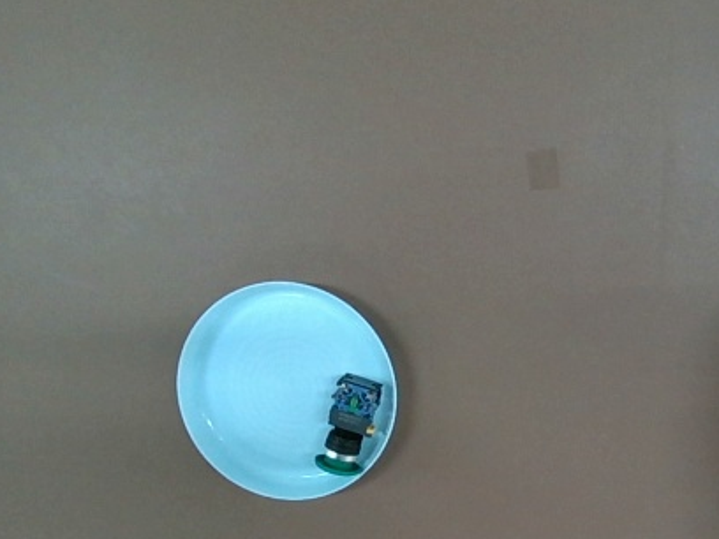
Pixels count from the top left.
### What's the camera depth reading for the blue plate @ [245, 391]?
approximately 581 mm

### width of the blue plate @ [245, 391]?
approximately 186 mm

